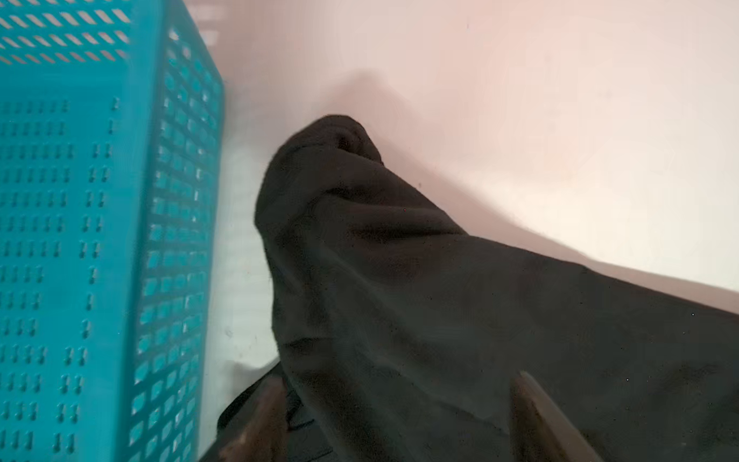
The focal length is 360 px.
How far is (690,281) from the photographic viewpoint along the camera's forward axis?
0.20 metres

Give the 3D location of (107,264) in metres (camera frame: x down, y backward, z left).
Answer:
(0.009, -0.127, 0.086)

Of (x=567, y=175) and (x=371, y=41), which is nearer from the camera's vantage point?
(x=567, y=175)

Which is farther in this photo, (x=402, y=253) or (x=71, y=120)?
(x=71, y=120)

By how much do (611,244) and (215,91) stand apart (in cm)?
24.9

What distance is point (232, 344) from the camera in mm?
230

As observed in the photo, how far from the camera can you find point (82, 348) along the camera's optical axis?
0.24m

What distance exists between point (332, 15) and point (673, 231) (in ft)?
0.80

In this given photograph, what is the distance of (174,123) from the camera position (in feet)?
0.56

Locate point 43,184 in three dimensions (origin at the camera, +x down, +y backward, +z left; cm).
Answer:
(-3.1, -25.4, 21.8)

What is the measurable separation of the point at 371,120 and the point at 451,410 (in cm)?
16.0

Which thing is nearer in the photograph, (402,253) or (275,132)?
(402,253)

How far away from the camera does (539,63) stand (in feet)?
0.70

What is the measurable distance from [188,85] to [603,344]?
9.70 inches

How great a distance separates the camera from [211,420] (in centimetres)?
22.9

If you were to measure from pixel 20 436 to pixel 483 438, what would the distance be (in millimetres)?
274

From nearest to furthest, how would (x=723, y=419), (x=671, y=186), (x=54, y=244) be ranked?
(x=723, y=419)
(x=671, y=186)
(x=54, y=244)

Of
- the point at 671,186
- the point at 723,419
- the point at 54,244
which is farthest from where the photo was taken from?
the point at 54,244

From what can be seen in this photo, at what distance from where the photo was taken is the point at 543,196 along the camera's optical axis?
0.684 ft

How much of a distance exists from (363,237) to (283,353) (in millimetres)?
72

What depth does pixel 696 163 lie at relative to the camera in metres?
0.20

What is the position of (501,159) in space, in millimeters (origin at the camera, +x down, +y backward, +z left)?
(-42, -213, -81)

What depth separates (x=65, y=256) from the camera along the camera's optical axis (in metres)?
0.25
